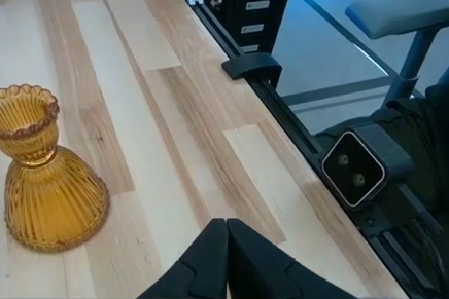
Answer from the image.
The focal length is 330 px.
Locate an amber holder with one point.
(40, 185)

